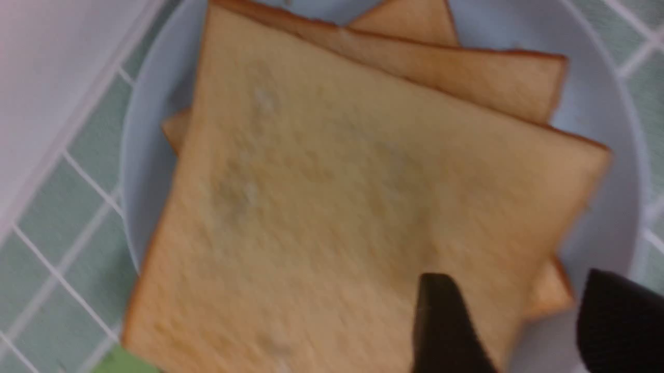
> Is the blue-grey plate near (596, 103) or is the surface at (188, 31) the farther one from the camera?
The surface at (188, 31).
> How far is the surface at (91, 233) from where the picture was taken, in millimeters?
237 millimeters.
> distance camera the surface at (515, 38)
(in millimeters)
176 millimeters.
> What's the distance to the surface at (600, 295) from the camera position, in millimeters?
104 millimeters.
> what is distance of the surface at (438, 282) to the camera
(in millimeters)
108 millimeters.
